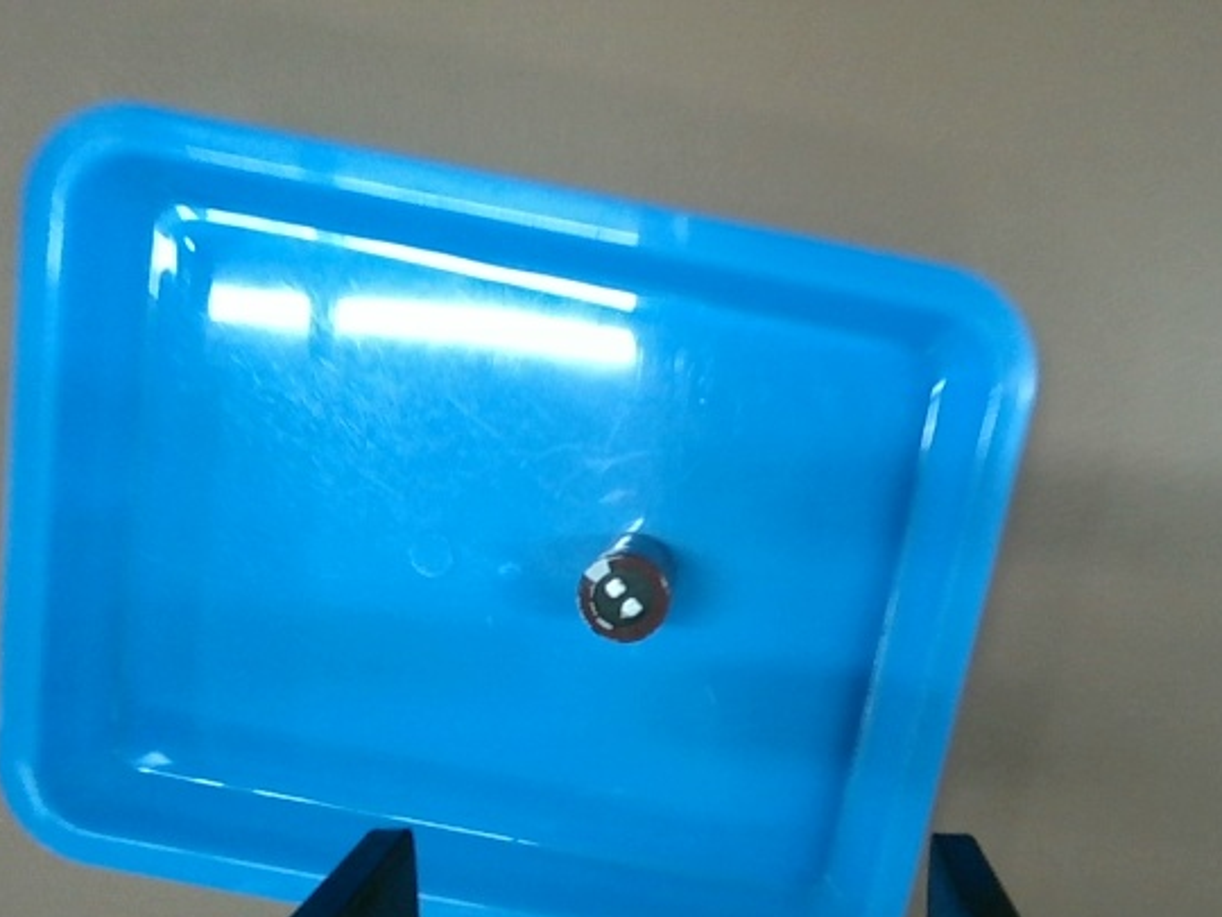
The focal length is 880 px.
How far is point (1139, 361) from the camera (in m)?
0.316
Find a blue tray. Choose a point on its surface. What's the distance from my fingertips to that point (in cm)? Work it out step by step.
Where the fingertips would meet: at (671, 884), depth ≈ 16.4 cm
Blue tray: at (349, 401), depth ≈ 31.8 cm
Forward = object depth - fingertip depth = 31.8 - 16.4 = 15.4 cm
Right of the fingertips ≈ -12.7 cm
Down from the fingertips ≈ -11.7 cm
Total distance = sqrt(forward^2 + right^2 + down^2) = sqrt(15.4^2 + (-12.7)^2 + (-11.7)^2) = 23.1 cm
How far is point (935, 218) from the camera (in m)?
0.308
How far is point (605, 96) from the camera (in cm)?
30.1
